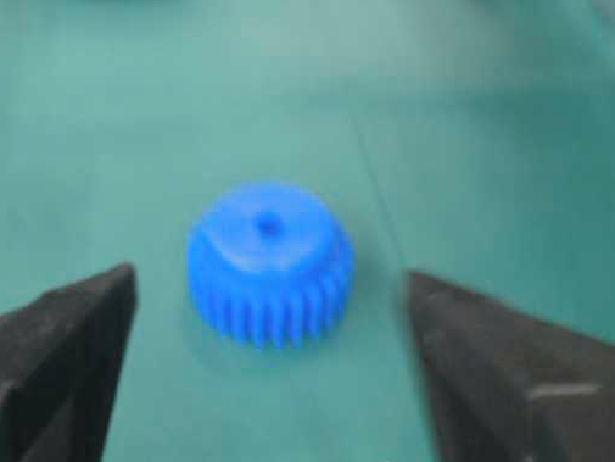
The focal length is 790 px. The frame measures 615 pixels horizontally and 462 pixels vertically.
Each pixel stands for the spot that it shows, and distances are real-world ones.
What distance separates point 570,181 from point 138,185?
0.821 ft

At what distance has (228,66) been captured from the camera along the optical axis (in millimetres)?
543

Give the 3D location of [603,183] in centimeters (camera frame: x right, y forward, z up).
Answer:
(17.2, 46.8, 2.7)

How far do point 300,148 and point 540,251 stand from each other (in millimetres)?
153

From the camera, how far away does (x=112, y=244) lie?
416 mm

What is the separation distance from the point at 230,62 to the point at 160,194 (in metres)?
0.141

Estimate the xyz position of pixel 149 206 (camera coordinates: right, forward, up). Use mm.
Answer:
(-88, 438, 14)

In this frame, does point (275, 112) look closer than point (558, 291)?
No

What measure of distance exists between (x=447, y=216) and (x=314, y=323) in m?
0.116

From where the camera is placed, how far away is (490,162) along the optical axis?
0.478 meters

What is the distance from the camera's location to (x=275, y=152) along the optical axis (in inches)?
18.76

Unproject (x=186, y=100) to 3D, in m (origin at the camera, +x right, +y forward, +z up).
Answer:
(-0.078, 0.513, 0.084)

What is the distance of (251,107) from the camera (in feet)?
1.670

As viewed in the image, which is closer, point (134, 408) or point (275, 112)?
point (134, 408)

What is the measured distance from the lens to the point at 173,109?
0.506 meters

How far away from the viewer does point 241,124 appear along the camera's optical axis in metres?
0.495

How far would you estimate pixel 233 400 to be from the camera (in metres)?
0.347

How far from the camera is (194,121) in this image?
49.7cm

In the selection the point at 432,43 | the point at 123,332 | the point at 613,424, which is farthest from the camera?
the point at 432,43

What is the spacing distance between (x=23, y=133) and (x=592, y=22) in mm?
412

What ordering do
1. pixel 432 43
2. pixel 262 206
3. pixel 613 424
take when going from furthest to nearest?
pixel 432 43 > pixel 262 206 > pixel 613 424

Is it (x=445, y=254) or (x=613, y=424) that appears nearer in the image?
(x=613, y=424)

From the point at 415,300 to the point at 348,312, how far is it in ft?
0.776
